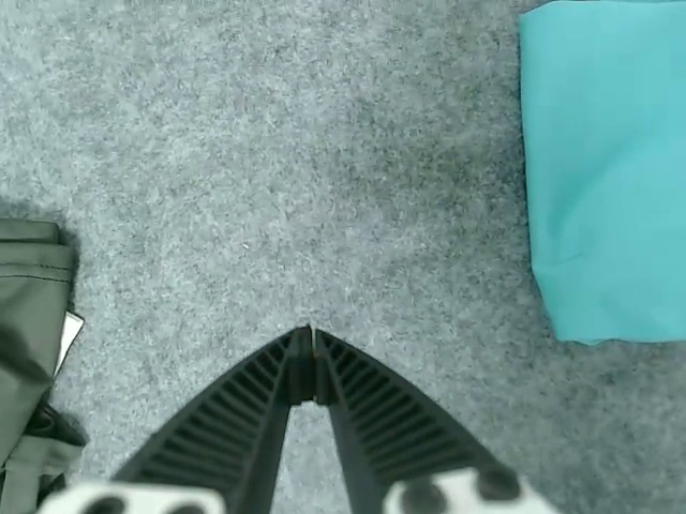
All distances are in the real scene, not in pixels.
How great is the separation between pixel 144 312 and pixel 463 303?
16.2 cm

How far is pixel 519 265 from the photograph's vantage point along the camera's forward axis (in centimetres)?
23.2

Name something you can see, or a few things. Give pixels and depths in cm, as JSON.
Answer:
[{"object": "teal shirt", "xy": [606, 161], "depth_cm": 21.2}, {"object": "dark shirt", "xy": [27, 322], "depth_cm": 24.3}]

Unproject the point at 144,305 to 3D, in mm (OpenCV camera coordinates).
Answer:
(-102, 25, 251)

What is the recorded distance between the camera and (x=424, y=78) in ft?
0.77

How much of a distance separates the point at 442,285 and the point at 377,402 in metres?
0.14

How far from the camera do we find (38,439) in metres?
0.24

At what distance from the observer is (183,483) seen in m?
0.08

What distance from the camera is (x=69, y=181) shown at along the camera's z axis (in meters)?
0.26

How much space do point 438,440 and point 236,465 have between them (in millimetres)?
36

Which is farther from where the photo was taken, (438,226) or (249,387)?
(438,226)

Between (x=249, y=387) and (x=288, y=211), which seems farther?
(x=288, y=211)

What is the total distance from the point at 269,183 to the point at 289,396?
0.14 metres

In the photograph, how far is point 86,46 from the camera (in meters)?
0.25

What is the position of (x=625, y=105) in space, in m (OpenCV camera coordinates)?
(0.124, -0.066, 0.212)

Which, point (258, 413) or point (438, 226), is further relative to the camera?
point (438, 226)

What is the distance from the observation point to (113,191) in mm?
252

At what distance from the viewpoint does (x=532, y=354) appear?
231mm
